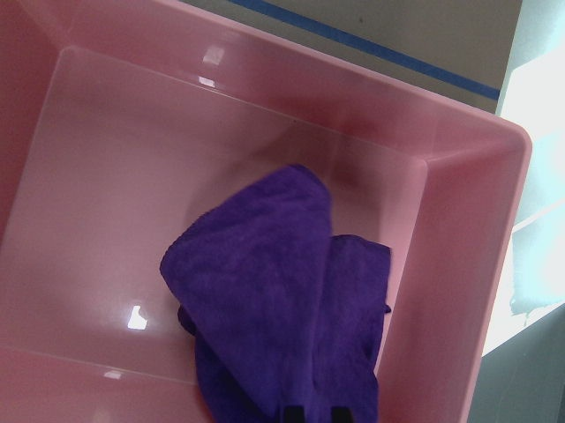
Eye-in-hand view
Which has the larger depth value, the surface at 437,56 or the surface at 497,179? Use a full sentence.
Comparing the surface at 437,56 with the surface at 497,179, the object at greater depth is the surface at 437,56.
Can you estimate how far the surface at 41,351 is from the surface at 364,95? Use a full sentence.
The Euclidean distance from the surface at 364,95 to the surface at 41,351 measures 28.5 cm.
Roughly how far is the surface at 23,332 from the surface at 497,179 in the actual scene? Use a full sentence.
Going straight from the surface at 23,332 to the surface at 497,179 covers 34.4 cm.
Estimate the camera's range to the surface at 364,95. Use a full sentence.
The surface at 364,95 lies at roughly 25.4 cm from the camera.
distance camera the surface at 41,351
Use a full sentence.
The distance between the lens and the surface at 41,351 is 29.1 cm.
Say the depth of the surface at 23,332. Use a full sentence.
From the viewpoint of this photo, the surface at 23,332 is 28.9 cm away.
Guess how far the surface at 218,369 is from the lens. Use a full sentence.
From where the picture was taken, the surface at 218,369 is about 27.8 cm away.
